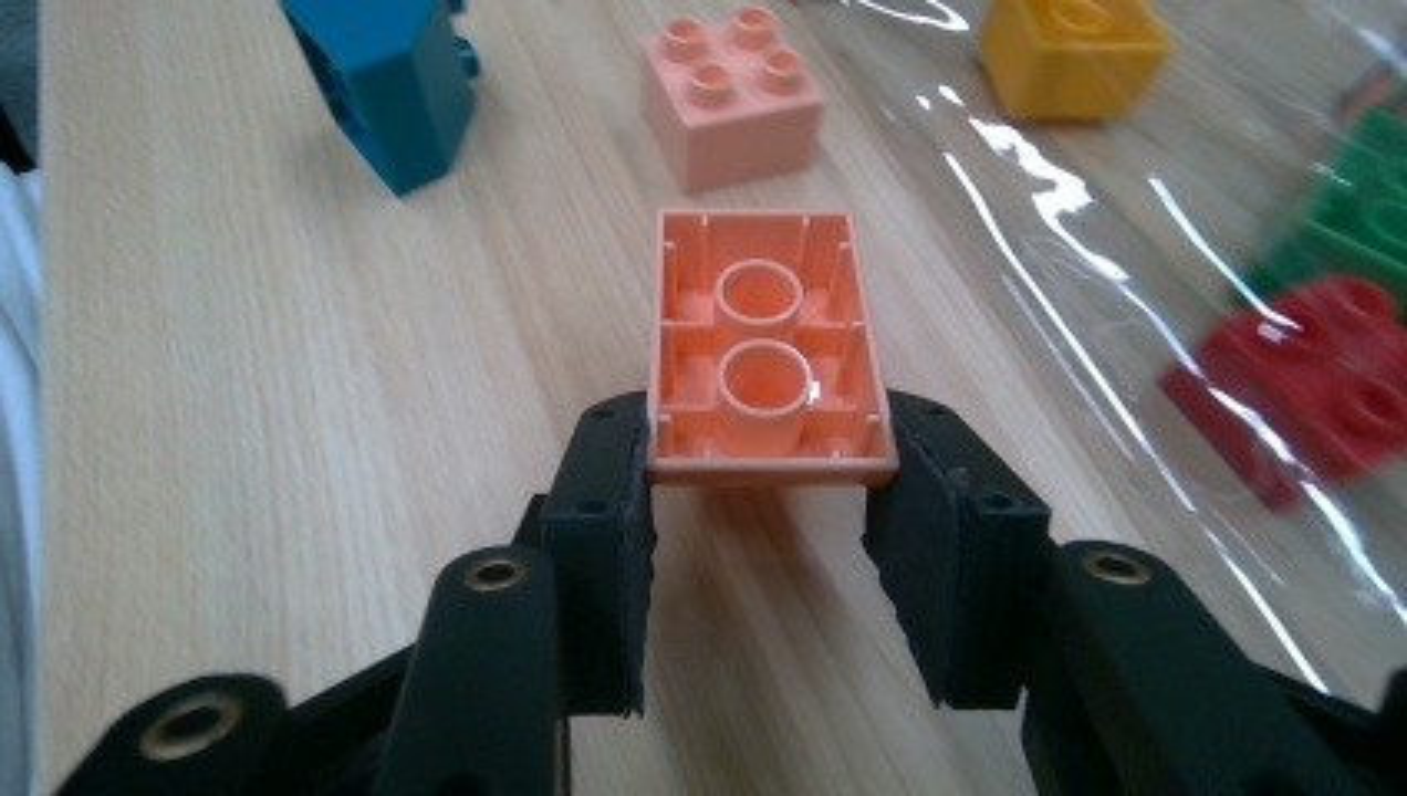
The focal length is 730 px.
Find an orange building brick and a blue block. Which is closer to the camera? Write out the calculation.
Orange building brick: pixel (764, 349), depth ≈ 8.1 cm
Blue block: pixel (389, 81), depth ≈ 13.6 cm
Comparison: 8.1 < 13.6
Closer to the camera: orange building brick
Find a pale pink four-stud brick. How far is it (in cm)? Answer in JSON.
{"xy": [731, 94], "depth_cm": 14.9}
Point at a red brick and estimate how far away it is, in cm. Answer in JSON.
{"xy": [1312, 389], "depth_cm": 12.0}
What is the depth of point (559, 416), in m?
0.133
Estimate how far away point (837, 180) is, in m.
0.166
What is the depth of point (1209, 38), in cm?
19.9
